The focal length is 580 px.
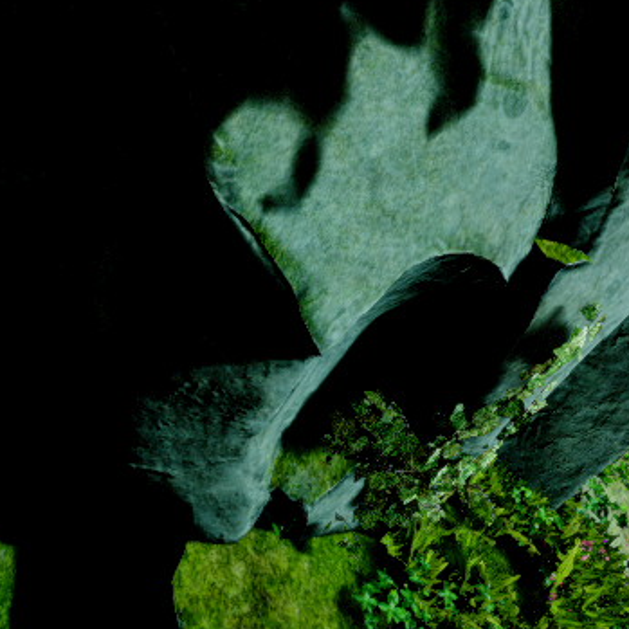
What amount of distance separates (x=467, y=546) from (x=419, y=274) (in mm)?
2556

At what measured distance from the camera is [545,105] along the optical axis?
2.74 metres

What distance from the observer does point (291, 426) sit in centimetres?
379

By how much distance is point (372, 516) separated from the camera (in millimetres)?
4153

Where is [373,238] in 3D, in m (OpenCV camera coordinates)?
(0.25, -0.34, 2.47)

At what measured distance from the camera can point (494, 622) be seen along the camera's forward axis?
3.98 meters

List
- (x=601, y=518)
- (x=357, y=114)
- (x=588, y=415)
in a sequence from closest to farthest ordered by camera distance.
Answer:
(x=357, y=114) → (x=588, y=415) → (x=601, y=518)

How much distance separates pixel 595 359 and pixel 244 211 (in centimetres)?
365

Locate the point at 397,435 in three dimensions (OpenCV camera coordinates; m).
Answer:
(0.49, 0.71, 3.59)

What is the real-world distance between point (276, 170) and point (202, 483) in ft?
6.97

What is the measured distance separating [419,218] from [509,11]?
976 millimetres

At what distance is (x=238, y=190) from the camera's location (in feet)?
6.59

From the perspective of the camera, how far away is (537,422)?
195 inches

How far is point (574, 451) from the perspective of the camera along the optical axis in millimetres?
5116

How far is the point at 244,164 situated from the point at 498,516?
160 inches

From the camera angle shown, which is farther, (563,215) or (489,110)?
(563,215)

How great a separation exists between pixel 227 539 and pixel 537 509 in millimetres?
2731

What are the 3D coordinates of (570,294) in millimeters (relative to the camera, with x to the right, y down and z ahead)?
(1415, -129, 3271)

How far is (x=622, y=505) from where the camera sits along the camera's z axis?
6.01 m

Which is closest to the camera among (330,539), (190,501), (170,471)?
(170,471)

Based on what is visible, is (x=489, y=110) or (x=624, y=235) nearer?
(x=489, y=110)

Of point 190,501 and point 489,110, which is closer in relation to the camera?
point 489,110

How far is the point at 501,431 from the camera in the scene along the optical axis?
394 cm
